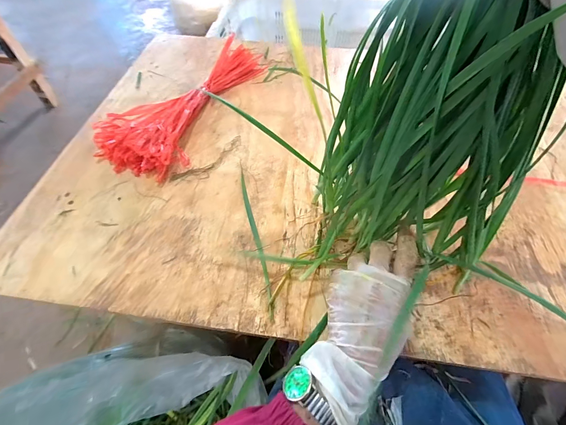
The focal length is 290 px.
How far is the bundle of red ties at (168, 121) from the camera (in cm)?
49.6
